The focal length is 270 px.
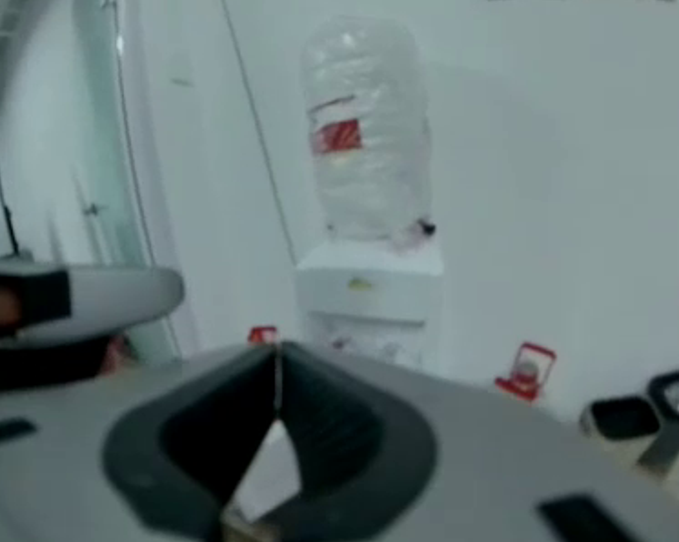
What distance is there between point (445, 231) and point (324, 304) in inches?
14.49

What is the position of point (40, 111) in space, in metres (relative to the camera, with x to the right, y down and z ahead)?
(-2.116, -1.062, 1.006)

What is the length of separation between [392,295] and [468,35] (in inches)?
24.85

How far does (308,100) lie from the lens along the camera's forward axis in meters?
0.485

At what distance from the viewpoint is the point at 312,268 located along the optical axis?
0.552 metres

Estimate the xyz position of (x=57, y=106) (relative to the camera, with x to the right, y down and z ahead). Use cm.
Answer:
(-171.0, -95.3, 91.3)

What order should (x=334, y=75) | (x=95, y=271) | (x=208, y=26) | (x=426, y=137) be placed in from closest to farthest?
(x=95, y=271), (x=334, y=75), (x=426, y=137), (x=208, y=26)

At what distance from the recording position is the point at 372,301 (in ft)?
1.763

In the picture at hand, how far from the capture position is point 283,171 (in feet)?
2.476

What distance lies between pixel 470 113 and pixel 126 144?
0.913 m

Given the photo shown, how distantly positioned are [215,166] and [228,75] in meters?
0.310

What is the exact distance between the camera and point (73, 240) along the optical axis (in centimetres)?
128.0

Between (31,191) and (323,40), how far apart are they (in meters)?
2.848

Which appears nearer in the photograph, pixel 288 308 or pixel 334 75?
pixel 334 75

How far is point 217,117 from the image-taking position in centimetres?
73.4

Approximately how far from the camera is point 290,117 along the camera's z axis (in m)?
0.683

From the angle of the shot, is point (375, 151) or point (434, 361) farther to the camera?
point (434, 361)

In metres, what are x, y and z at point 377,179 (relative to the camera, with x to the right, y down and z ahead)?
(0.073, -0.162, 0.479)

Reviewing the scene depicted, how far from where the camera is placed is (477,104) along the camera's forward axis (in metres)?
0.567

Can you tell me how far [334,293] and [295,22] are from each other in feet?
2.403

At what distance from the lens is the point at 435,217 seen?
698 mm

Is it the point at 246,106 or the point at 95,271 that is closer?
the point at 95,271

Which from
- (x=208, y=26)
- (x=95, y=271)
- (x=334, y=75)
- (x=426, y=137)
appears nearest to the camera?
(x=95, y=271)
